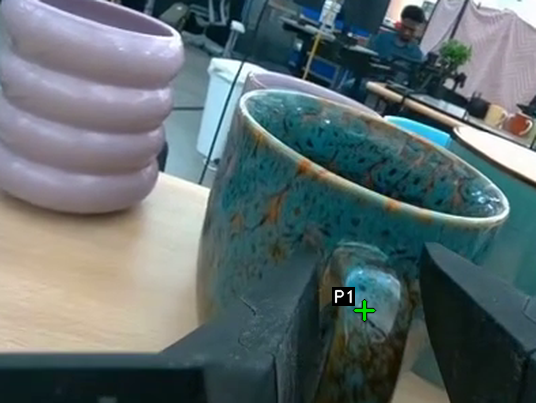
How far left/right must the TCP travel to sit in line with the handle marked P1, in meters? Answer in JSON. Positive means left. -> {"left_m": 0.005}
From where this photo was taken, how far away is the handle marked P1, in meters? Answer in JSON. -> {"value_m": 0.079}
